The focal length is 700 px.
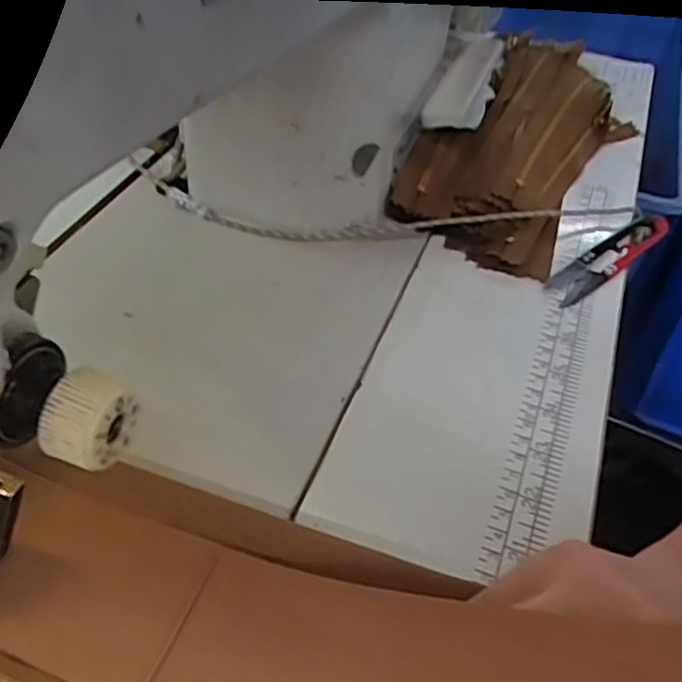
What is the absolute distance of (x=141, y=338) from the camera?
1.111 feet

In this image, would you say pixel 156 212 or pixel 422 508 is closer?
pixel 422 508

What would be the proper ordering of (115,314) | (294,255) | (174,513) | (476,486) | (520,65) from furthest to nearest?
(520,65)
(294,255)
(115,314)
(476,486)
(174,513)

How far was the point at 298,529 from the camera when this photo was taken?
0.267 m

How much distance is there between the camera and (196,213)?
1.325ft

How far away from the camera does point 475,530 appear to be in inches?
10.98

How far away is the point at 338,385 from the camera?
0.329m

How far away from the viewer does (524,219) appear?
40.7cm

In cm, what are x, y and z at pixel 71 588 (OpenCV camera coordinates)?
(-9.4, 8.6, 24.5)

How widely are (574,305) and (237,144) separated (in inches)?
7.81

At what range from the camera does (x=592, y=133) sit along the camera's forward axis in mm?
488

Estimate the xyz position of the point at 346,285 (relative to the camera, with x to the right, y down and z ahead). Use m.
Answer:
(0.003, -0.030, 0.374)

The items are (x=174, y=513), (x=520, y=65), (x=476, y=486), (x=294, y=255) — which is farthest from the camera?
(x=520, y=65)

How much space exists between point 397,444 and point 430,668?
0.110 metres

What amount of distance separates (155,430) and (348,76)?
0.610 ft

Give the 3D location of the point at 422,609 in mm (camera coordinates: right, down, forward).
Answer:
(25, 82, 216)

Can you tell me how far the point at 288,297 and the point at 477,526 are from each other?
15.2cm

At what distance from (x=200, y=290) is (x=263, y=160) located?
0.077 metres

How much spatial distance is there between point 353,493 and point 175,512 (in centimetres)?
7.0

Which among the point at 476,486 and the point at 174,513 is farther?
the point at 476,486

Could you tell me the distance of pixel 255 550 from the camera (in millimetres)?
259

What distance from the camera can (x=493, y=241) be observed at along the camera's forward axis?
39.8 cm

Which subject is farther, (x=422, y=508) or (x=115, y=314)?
(x=115, y=314)
